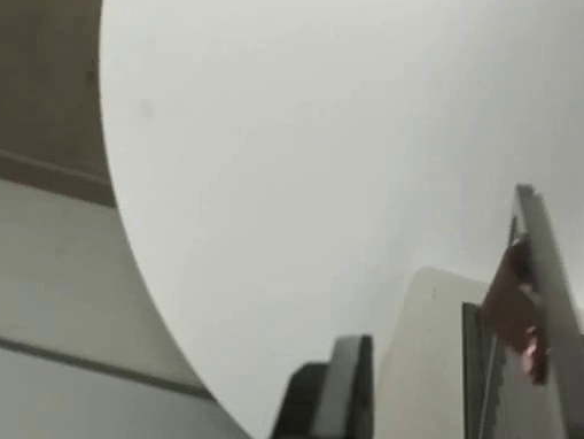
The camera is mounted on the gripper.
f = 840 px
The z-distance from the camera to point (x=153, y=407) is 995 mm.
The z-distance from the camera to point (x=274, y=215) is 762 mm.
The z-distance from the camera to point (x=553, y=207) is 699 mm.
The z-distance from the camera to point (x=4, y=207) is 1435 mm.
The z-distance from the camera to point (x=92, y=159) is 1735 mm.
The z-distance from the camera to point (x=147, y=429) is 959 mm.
